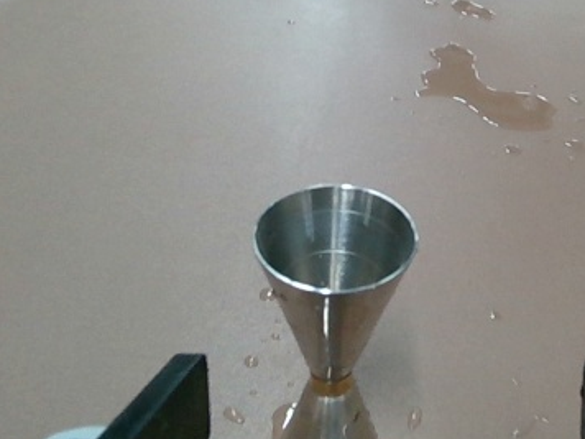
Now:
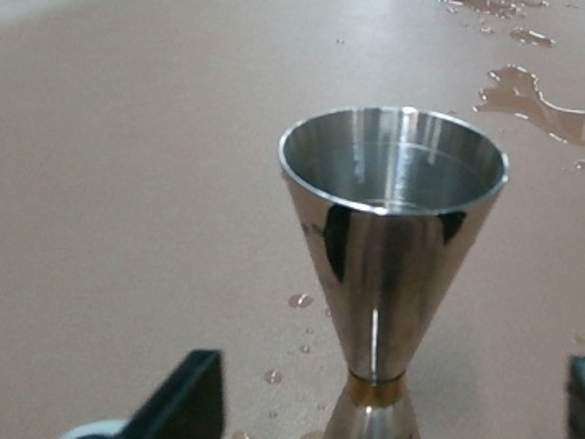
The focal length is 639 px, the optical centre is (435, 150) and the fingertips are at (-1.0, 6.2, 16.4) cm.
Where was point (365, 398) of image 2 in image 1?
[323, 391]
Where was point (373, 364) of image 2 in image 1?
[328, 369]
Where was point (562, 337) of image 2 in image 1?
[482, 314]
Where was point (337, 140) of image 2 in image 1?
[291, 214]
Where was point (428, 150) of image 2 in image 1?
[363, 215]
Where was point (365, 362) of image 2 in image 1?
[322, 373]
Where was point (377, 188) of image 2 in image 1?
[324, 242]
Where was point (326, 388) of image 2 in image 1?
[294, 368]
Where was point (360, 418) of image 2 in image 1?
[320, 404]
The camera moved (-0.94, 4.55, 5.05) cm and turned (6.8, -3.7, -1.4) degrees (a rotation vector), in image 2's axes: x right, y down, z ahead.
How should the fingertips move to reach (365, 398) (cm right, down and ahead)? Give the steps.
Same point in image 1: (323, 391)
Lens distortion: small
Without the rotation = (323, 391) rotated by (-6.8, 3.7, 1.4) degrees = (353, 477)
Parallax in y = 477 - 398 = 79 px
Pixels from centre = 477 - 150 = 327 px
Depth = (focal length * move down - pixels from centre * move ahead) / parallax = (639 * 4.55 - 327 * 5.05) / 79 = (2907.45 - 1651.35) / 79 = 1256.1 / 79 = 15.9 cm
Right of the camera = (x - centre x) * depth / focal length = (365 - 435) * 15.9 / 639 = -1.7 cm
Down from the camera = (y - centre y) * depth / focal length = (398 - 150) * 15.9 / 639 = 6.2 cm
Offset = (right, down, depth) - fingertips = (-1.7, 6.2, 15.9) - (-1.0, 6.2, 16.4) = (-0.7, 0.0, -0.5) cm
Would the fingertips close on that exact spot? yes
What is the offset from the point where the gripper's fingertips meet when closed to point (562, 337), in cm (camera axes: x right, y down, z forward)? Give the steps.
Same point in image 1: (482, 314)
Lens distortion: small
Without the rotation = (482, 314) rotated by (-6.8, 3.7, 1.4) degrees = (521, 401)
Parallax in y = 401 - 337 = 64 px
Pixels from centre = 401 - 150 = 251 px
Depth = (focal length * move down - pixels from centre * move ahead) / parallax = (639 * 4.55 - 251 * 5.05) / 64 = (2907.45 - 1267.55) / 64 = 1639.9 / 64 = 25.6 cm
Right of the camera = (x - centre x) * depth / focal length = (562 - 435) * 25.6 / 639 = 5.1 cm
Down from the camera = (y - centre y) * depth / focal length = (337 - 150) * 25.6 / 639 = 7.5 cm
Offset = (right, down, depth) - fingertips = (5.1, 7.5, 25.6) - (-1.0, 6.2, 16.4) = (6.1, 1.3, 9.2) cm
Would the fingertips close on that exact spot? no
